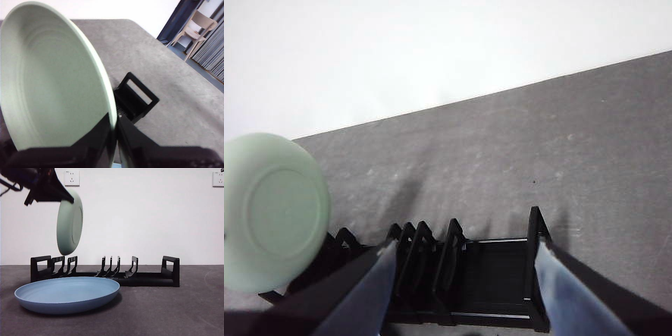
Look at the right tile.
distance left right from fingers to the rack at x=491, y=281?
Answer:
Right by 32 millimeters
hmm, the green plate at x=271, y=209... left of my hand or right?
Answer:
Left
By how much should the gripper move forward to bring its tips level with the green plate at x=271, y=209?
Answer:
226 millimeters
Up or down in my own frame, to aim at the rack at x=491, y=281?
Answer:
Down
